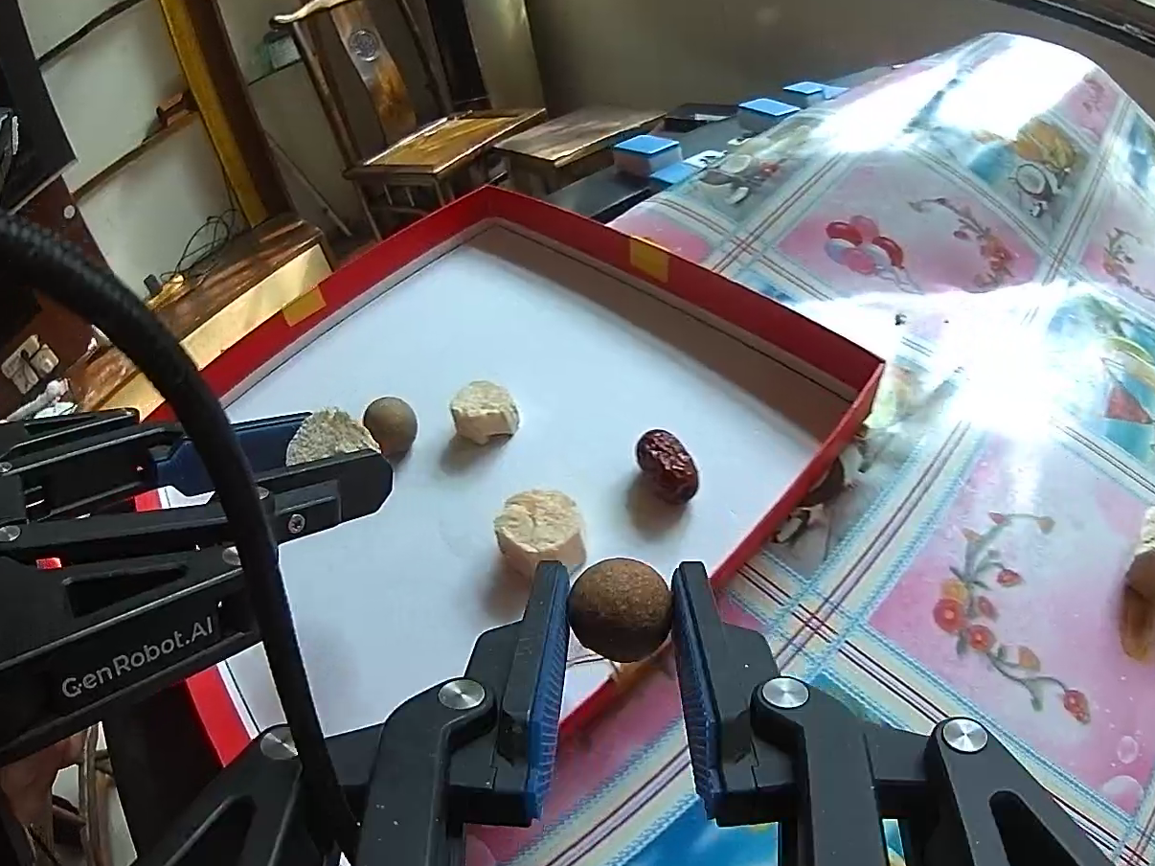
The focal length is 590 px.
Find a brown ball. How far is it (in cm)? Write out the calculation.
Pixel: (620, 607)
Edges: (598, 654), (644, 563)
Apparent size = sqrt((644 - 598)^2 + (654 - 563)^2) = 102 px
Actual size ≈ 2.1 cm
Depth = focal length * actual size / apparent size = 590 * 2.1 / 102 = 12.1 cm
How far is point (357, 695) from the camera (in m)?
0.17
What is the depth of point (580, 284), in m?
0.30
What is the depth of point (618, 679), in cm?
14.6
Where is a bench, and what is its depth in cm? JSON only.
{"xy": [585, 140], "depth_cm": 124.2}
